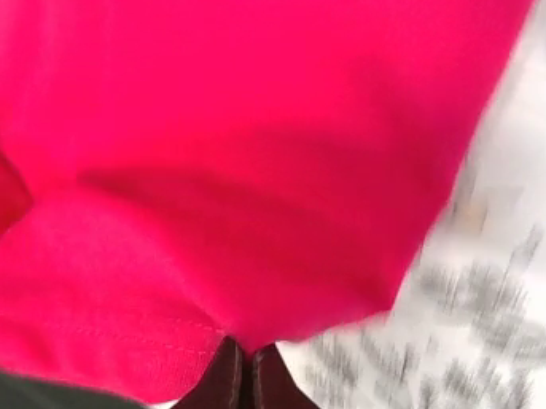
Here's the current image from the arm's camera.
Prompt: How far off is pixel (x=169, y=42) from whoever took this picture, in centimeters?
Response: The camera is 19.2 centimeters from pixel (x=169, y=42).

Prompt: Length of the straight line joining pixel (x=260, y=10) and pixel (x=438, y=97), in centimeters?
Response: Just about 5.4 centimeters.

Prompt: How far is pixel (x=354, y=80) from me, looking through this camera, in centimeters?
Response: Roughly 17.1 centimeters.

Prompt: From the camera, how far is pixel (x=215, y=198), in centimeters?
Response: It's roughly 18.9 centimeters from the lens.

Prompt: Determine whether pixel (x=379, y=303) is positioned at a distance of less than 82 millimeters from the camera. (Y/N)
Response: N.

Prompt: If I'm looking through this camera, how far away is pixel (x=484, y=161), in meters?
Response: Around 0.170 meters.

